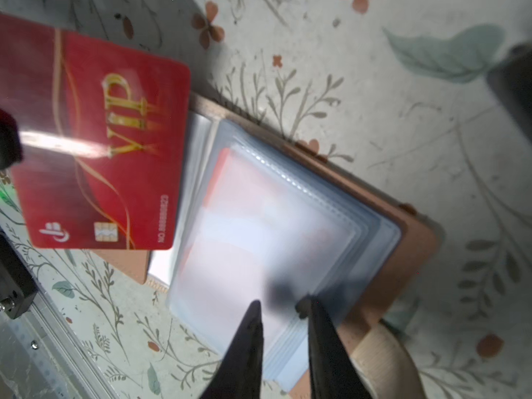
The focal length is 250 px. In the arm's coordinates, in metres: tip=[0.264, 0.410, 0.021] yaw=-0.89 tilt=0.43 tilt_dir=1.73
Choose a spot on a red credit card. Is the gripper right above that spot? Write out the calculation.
Red credit card: pixel (94, 99)
Where the gripper would land: (292, 311)
Offset right in the image: about -0.063 m
Offset up in the image: about 0.075 m
Image right, in the arm's axes = (cos(yaw), sin(yaw)) = (cos(-0.89), sin(-0.89)) = (0.629, -0.777)
Image up, in the arm's axes = (-sin(yaw), cos(yaw)) = (0.777, 0.629)
Move = offset right * image right + offset up * image up = -0.063 * (0.629, -0.777) + 0.075 * (0.777, 0.629) = (0.019, 0.096) m
Target = tip + move = (0.264, 0.410) + (0.019, 0.096) = (0.283, 0.506) m
Length of the move = sqrt(0.019^2 + 0.096^2) = 0.098 m
Lined up (within 0.02 m)? 0.098 >= 0.02, so no
